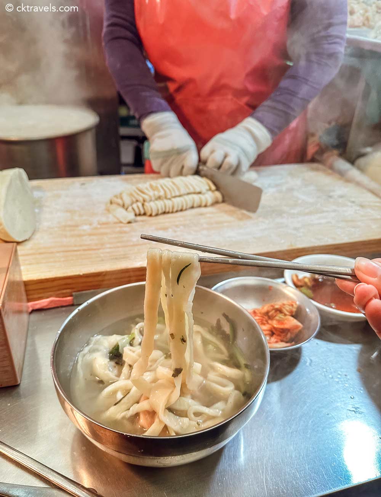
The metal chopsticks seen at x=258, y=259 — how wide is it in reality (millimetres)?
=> 7
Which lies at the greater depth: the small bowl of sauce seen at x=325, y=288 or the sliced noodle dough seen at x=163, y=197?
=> sliced noodle dough
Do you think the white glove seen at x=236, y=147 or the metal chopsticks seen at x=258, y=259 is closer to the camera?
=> metal chopsticks
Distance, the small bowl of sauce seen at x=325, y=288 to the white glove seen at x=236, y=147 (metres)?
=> 0.296
